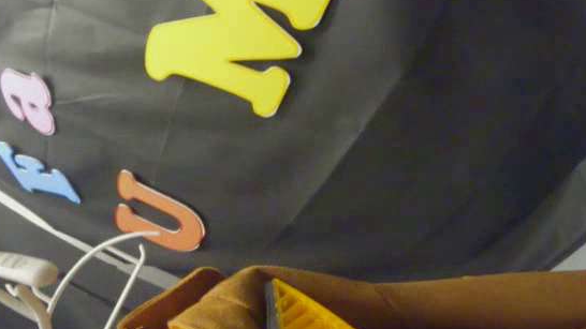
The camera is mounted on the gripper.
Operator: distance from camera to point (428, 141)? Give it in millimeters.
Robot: 660 mm.
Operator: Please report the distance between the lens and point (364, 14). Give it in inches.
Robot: 20.0 in.
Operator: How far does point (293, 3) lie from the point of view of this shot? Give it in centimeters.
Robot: 50.3 cm.
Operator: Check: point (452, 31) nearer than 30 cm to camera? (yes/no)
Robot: No.
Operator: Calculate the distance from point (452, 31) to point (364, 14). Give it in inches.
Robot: 6.5 in.
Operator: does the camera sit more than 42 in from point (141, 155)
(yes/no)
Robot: No.
